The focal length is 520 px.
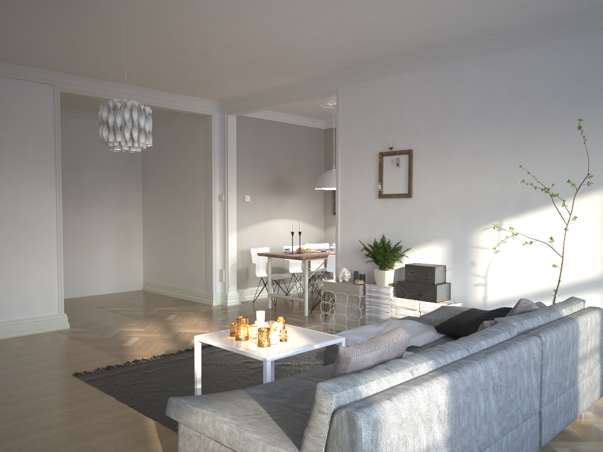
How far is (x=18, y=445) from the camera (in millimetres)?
2929

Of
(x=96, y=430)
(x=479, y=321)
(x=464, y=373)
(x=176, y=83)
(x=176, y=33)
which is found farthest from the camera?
(x=176, y=83)

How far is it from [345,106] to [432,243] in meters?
1.79

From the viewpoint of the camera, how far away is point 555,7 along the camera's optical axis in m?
3.76

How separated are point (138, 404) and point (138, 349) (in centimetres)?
145

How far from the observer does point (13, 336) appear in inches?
213

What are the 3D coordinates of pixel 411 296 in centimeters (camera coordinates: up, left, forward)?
(-57, -101, 482)

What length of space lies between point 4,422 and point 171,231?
487 centimetres

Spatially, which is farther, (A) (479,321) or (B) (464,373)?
(A) (479,321)

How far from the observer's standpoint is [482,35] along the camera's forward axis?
435cm

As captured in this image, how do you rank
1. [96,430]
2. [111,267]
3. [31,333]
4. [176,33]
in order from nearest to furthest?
1. [96,430]
2. [176,33]
3. [31,333]
4. [111,267]

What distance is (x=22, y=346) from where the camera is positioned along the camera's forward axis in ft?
16.6

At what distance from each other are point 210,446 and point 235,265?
16.9ft

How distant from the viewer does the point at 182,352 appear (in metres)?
4.83

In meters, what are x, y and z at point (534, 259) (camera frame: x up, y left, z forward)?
(-0.20, -1.91, 4.26)

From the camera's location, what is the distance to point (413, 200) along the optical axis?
5066 millimetres

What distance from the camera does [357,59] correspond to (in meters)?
5.05

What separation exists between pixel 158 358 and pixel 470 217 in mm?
3042

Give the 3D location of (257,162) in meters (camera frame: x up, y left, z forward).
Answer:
(1.06, 0.65, 7.70)

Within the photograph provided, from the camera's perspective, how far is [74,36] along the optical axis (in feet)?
14.5

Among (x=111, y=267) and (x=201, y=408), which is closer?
(x=201, y=408)

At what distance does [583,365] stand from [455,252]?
1769mm

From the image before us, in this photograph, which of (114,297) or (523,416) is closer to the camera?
(523,416)
